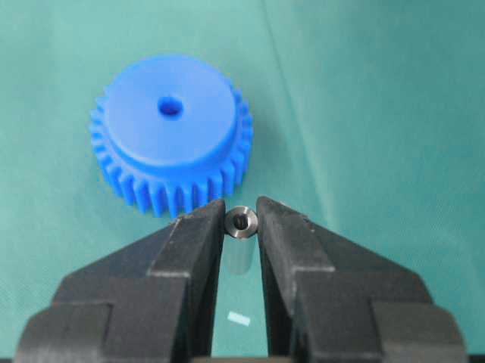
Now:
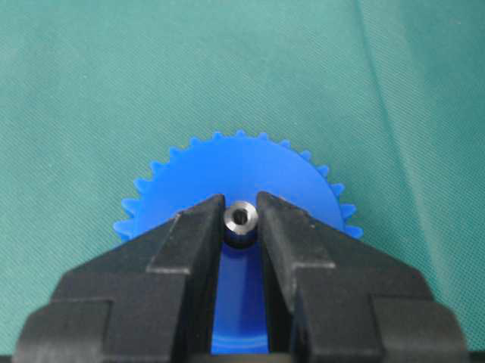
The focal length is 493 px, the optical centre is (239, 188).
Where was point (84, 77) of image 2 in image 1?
[67, 35]
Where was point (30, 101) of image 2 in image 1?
[29, 51]
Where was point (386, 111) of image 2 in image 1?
[275, 52]
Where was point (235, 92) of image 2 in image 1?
[172, 43]
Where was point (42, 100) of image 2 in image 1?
[37, 50]
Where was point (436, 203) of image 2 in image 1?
[307, 106]
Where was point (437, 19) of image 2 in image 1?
out of view
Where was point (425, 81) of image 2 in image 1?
[302, 33]
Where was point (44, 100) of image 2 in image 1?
[39, 50]
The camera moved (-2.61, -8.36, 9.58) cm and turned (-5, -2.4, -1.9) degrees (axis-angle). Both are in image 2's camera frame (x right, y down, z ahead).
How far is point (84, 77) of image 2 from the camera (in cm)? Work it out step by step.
Match in image 1: (67, 35)
Lens distortion: small
With the camera's turn undone = (67, 35) rotated by (5, 2.4, 1.9) degrees = (91, -17)
Shift in y = -17 - 77 = -94 px
Pixels from centre = -17 - 188 = -205 px
Depth = (focal length · move down - pixels from centre · move ahead) / shift = (493 · (-8.36) - (-205) · 9.58) / (-94) = (-4121.48 - (-1963.9)) / (-94) = -2157.58 / (-94) = 23.0 cm
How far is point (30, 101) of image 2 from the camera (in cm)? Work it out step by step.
Match in image 1: (29, 51)
Lens distortion: small
With the camera's turn undone = (29, 51) rotated by (5, 2.4, 1.9) degrees = (53, -1)
Shift in y = -1 - 101 = -102 px
Pixels from centre = -1 - 188 = -189 px
Depth = (focal length · move down - pixels from centre · move ahead) / shift = (493 · (-8.36) - (-189) · 9.58) / (-102) = (-4121.48 - (-1810.62)) / (-102) = -2310.86 / (-102) = 22.7 cm
